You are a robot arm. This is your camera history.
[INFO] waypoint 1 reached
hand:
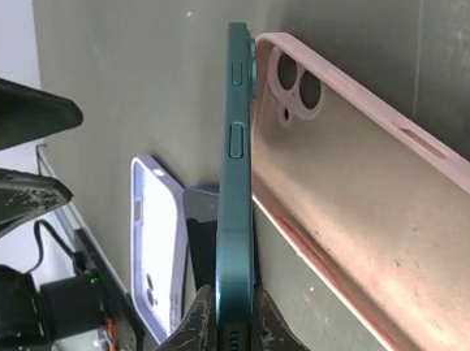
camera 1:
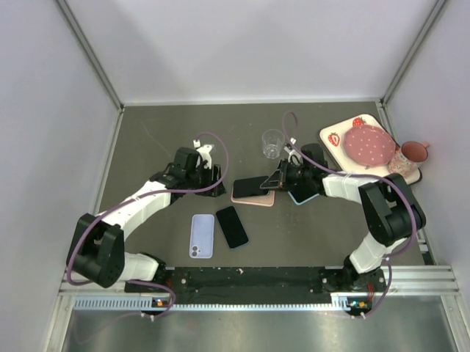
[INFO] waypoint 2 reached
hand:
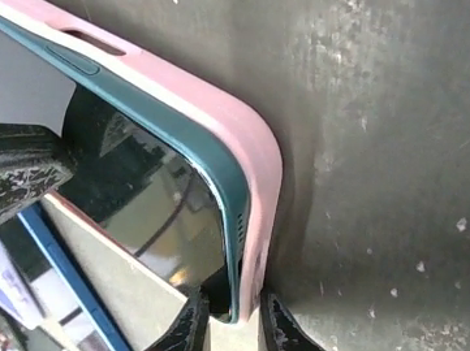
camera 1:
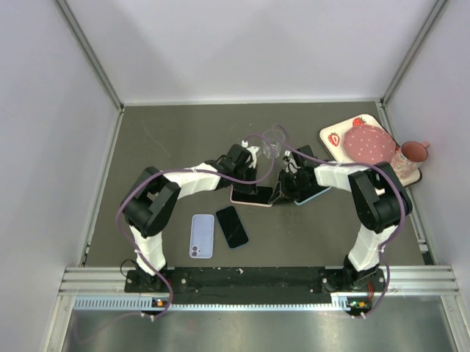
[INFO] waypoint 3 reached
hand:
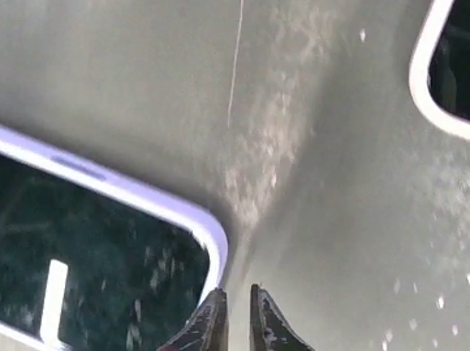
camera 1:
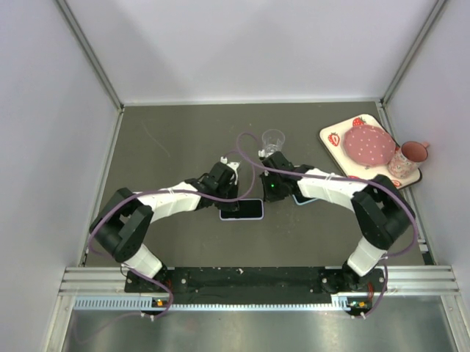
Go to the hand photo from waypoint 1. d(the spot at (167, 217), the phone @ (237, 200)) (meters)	0.25
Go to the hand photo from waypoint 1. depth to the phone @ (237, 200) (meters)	0.12
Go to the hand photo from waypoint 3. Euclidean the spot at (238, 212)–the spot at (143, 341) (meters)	0.06
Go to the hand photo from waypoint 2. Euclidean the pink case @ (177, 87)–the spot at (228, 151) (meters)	0.02
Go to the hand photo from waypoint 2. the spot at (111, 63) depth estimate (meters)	0.12
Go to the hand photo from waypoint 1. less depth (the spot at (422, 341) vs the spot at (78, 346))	spot at (422, 341)
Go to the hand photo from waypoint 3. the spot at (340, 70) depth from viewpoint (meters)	0.14
